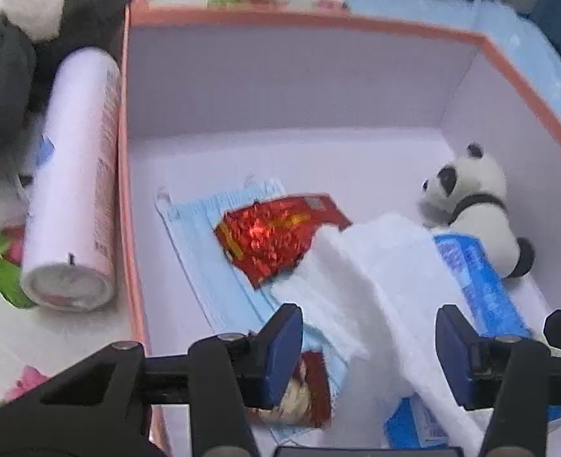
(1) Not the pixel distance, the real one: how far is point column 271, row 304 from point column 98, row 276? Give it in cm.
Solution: approximately 11.3 centimeters
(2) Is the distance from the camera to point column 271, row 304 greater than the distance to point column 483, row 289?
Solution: yes
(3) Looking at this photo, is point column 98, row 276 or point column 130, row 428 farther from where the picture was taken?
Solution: point column 98, row 276
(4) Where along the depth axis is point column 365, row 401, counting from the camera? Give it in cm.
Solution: approximately 25.1 centimeters
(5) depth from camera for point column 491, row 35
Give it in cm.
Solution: approximately 64.6 centimeters
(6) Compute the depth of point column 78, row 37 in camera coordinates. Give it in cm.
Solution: approximately 35.0 centimeters
